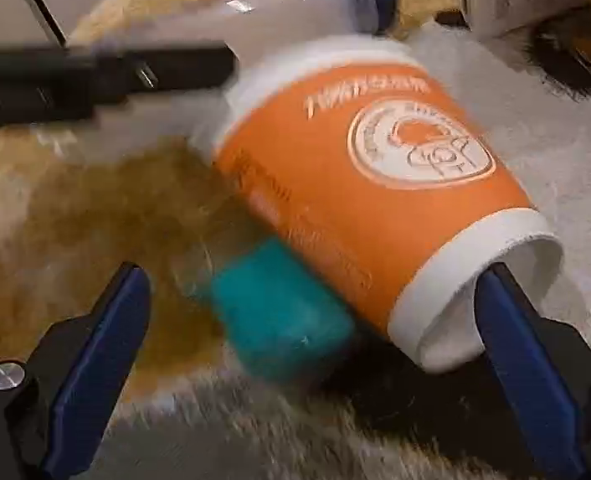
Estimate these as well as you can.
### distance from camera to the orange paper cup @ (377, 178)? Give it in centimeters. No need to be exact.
14

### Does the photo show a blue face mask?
No

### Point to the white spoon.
Not in this picture

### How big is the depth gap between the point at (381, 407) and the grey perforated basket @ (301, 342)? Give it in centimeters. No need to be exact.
Can't see any grey perforated basket

